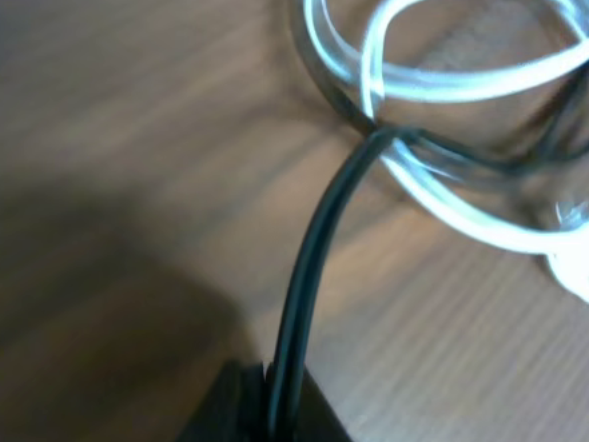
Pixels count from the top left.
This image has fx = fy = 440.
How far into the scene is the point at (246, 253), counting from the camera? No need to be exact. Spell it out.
Eleven centimetres.
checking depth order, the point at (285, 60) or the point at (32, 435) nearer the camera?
The point at (32, 435).
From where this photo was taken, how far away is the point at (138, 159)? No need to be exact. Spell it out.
Eleven centimetres.
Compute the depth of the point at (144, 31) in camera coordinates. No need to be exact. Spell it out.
Eleven centimetres.
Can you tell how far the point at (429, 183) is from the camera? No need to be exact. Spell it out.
Thirteen centimetres.
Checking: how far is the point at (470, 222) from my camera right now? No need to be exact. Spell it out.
Fourteen centimetres.
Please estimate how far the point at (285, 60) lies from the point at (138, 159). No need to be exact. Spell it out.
Five centimetres.
